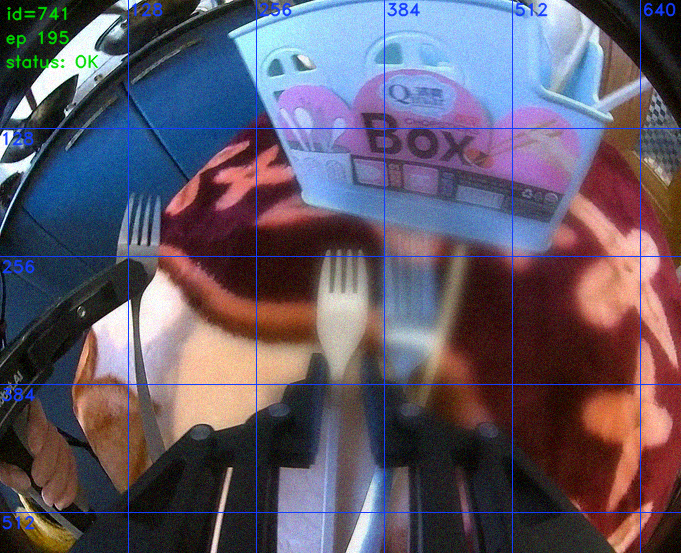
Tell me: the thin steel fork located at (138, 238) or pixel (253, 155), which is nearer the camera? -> the thin steel fork located at (138, 238)
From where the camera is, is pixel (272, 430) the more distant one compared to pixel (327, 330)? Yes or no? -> no
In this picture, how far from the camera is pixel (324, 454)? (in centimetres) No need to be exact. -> 10 centimetres
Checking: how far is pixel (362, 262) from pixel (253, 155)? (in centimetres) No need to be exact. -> 21 centimetres
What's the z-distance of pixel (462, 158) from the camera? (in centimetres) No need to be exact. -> 10 centimetres
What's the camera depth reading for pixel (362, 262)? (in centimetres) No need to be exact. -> 14 centimetres
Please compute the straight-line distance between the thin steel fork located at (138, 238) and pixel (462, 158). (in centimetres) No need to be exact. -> 16 centimetres
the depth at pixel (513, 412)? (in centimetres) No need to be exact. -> 9 centimetres
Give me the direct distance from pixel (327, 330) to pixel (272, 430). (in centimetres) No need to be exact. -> 6 centimetres
